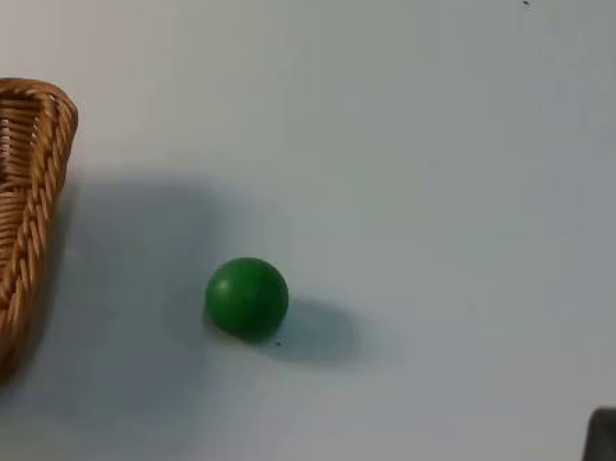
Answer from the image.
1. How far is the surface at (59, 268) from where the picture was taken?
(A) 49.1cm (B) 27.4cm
A
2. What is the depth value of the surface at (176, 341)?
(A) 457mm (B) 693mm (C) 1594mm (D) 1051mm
A
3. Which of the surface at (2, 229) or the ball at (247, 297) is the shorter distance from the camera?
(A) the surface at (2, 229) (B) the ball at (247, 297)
B
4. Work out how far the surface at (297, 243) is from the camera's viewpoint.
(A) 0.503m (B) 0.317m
A
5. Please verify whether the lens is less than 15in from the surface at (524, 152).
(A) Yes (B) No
B
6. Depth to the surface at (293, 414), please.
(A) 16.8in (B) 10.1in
A
